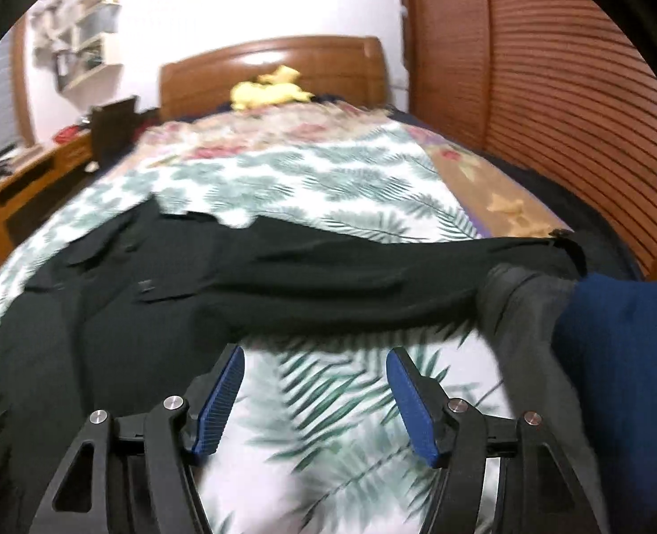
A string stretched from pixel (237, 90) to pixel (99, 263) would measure 1.393 m.
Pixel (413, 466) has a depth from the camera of 0.137 m.
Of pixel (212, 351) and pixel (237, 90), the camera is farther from pixel (237, 90).
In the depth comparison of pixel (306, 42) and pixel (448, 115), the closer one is pixel (448, 115).
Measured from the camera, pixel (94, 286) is 0.280 m away.
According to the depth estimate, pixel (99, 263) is 0.328 m from the camera.
